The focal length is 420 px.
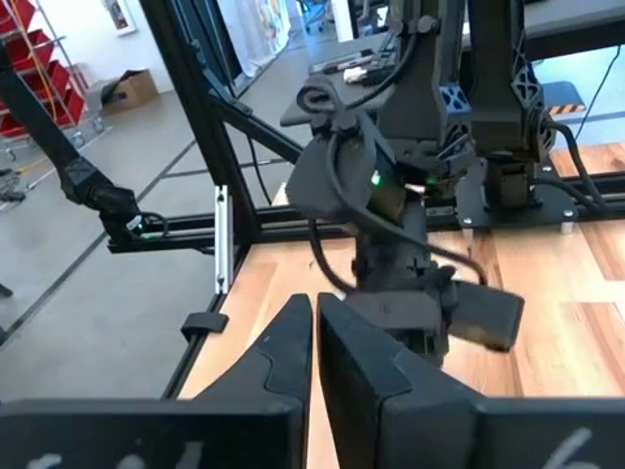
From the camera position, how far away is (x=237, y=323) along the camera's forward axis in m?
0.520

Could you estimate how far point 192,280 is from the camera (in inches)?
80.04

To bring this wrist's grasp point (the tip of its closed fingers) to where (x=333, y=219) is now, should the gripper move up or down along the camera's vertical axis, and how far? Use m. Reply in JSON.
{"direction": "up", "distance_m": 0.029}

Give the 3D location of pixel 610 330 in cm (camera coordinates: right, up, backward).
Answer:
(26.9, -8.7, -40.4)

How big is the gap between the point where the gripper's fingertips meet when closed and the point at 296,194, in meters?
0.173

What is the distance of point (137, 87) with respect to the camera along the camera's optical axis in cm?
492.2

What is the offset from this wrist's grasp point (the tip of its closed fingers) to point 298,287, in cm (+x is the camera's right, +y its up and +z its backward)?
(-2.0, -4.9, -43.9)

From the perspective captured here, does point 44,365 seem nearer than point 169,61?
No

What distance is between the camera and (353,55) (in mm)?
1113

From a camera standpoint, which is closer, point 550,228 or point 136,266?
point 550,228

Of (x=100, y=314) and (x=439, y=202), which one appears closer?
(x=439, y=202)

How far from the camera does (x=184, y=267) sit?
213.2 centimetres

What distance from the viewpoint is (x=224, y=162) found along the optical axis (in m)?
0.575

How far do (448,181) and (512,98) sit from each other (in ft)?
0.548

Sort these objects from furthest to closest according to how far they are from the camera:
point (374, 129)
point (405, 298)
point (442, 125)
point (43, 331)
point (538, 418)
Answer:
point (43, 331) → point (442, 125) → point (374, 129) → point (405, 298) → point (538, 418)

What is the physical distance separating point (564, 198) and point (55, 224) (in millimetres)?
3284

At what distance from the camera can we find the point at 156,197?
298.8cm

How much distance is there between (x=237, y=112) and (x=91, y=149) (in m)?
4.411

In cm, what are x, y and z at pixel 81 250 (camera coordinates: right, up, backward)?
(-145.1, -10.2, -253.1)

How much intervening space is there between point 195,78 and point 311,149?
11.64 inches

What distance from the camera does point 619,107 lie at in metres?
2.407

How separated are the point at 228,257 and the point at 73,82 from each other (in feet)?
15.975

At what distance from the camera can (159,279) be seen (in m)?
2.096

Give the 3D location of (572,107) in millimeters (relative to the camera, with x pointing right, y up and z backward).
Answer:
(1472, 723, -2522)

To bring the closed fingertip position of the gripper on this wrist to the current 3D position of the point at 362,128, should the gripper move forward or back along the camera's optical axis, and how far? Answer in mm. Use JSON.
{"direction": "forward", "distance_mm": 164}

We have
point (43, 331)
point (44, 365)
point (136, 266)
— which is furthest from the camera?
point (136, 266)

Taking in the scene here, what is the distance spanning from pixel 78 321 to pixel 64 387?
0.407 m
